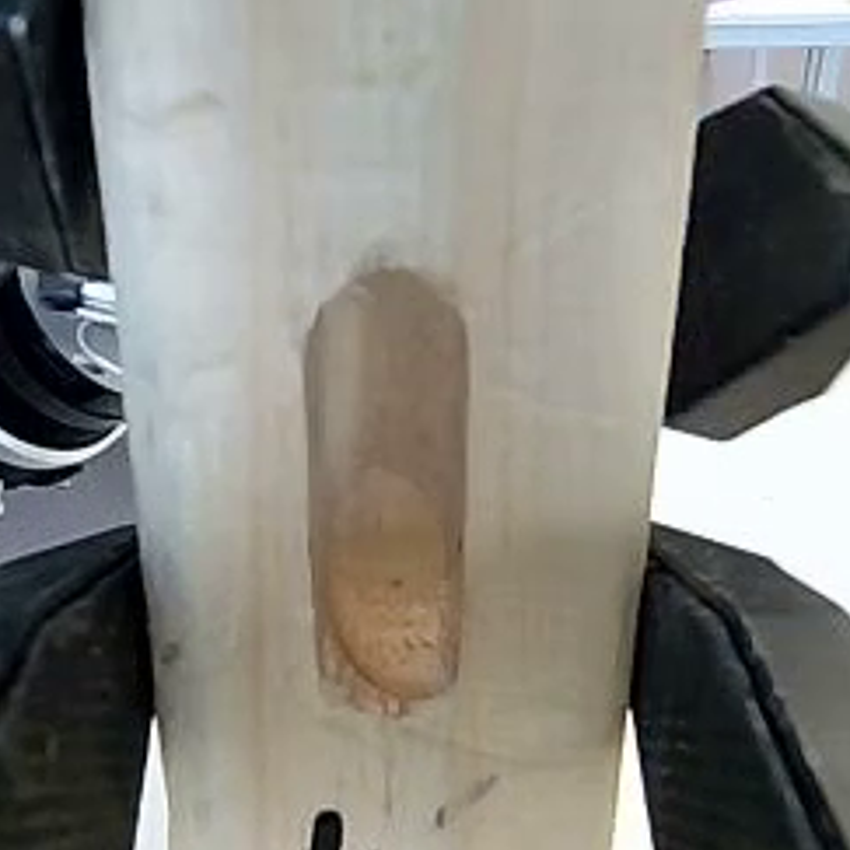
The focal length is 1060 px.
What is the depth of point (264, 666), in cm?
8.5
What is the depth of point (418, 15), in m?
0.068
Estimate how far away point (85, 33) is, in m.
0.076
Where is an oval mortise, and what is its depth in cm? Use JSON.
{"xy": [383, 480], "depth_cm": 7.8}
